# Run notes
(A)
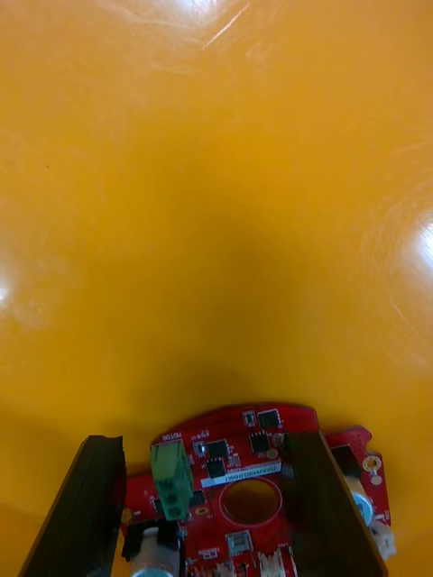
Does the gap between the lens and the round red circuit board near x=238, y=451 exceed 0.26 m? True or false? False
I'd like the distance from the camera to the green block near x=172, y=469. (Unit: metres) 0.102
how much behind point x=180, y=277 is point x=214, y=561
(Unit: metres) 0.023
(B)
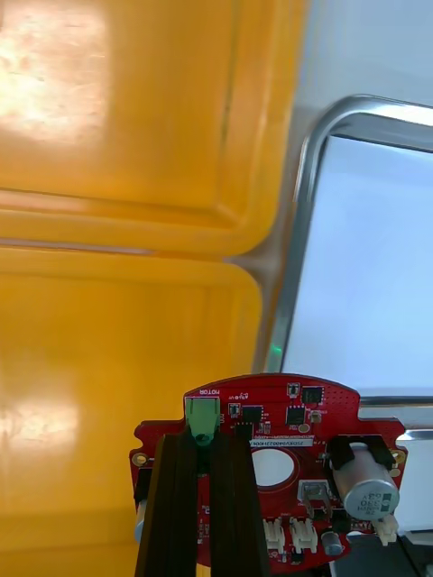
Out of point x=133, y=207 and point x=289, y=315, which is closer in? point x=133, y=207
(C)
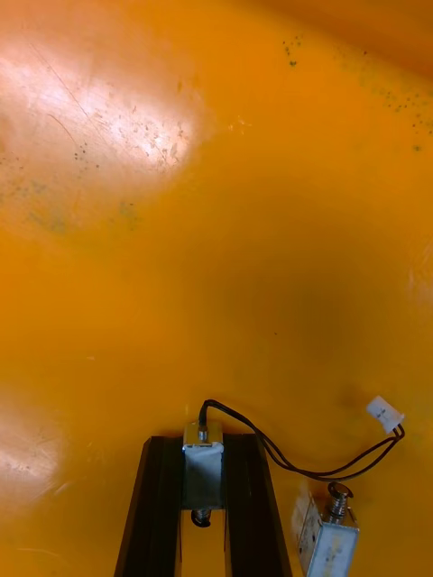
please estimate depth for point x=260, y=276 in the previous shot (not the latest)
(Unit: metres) 0.272
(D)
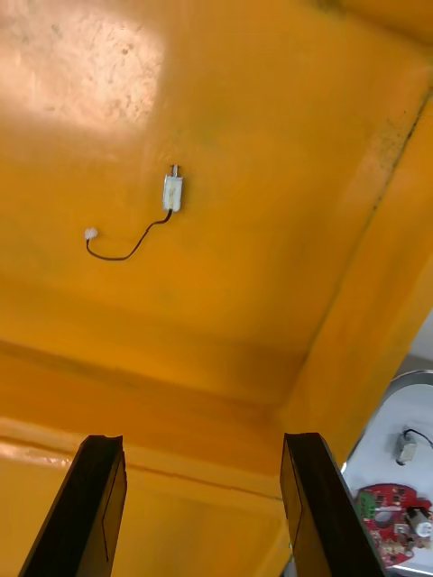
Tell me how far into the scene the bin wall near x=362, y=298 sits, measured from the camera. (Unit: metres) 0.227
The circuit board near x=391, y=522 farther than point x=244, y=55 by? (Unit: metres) 0.122
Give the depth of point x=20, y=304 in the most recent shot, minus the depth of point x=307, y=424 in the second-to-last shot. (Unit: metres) 0.153
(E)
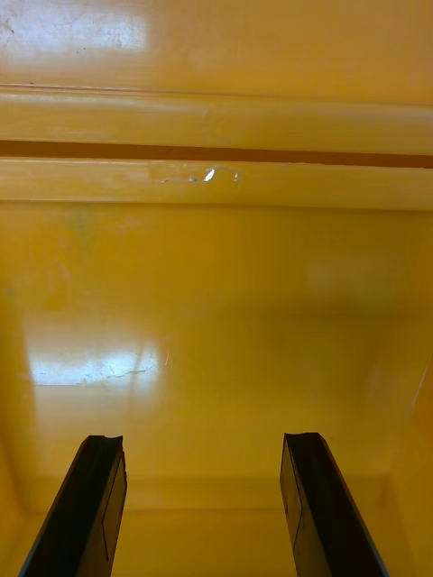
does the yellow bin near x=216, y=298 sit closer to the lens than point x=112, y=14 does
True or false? False
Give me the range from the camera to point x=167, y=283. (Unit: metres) 0.208
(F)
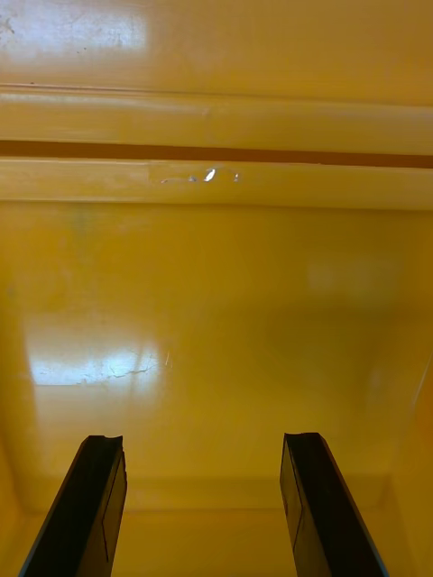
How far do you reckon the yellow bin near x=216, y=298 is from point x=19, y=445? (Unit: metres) 0.187
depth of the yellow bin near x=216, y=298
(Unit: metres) 0.213
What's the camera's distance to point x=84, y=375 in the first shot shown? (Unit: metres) 0.103
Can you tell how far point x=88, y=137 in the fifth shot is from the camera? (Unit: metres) 0.115
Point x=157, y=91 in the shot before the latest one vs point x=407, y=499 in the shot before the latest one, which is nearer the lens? point x=157, y=91 in the shot before the latest one
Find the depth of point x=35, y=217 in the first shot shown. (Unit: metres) 0.085
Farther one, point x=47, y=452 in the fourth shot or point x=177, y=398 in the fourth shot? point x=177, y=398 in the fourth shot
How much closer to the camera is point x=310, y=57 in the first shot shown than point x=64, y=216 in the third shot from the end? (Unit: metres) 0.158
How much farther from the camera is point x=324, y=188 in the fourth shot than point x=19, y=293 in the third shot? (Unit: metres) 0.135
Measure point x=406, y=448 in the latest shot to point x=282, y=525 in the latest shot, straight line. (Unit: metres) 0.117
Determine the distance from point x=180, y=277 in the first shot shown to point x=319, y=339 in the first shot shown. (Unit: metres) 0.044
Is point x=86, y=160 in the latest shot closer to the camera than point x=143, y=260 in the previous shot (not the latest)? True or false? True
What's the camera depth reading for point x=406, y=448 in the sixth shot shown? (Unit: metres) 0.263
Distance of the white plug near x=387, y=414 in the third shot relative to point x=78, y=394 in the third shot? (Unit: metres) 0.090
